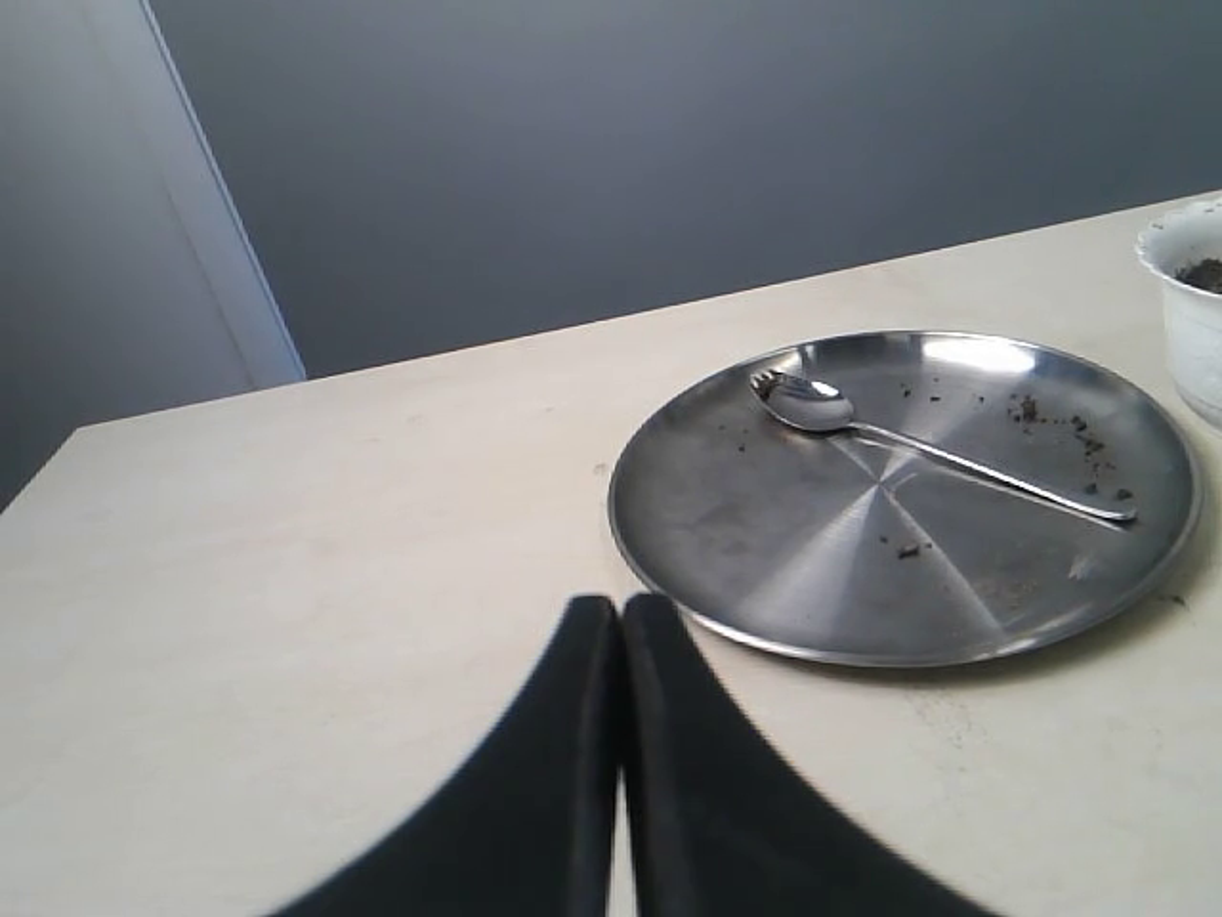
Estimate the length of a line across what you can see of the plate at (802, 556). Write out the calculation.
Physical span ≈ 26.3 cm
Edges: (608, 499), (1198, 499)
Apparent span = 1198 - 608 = 590 px
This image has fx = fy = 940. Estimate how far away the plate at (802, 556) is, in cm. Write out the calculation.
Distance from the camera = focal length × physical span / apparent span = 940 × 26.3 / 590 = 41.9 cm
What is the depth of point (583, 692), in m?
0.092
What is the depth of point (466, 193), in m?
1.045
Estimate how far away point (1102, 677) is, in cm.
34.9
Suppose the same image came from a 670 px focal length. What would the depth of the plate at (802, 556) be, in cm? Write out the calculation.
Distance from the camera = focal length × physical span / apparent span = 670 × 26.3 / 590 = 29.9 cm
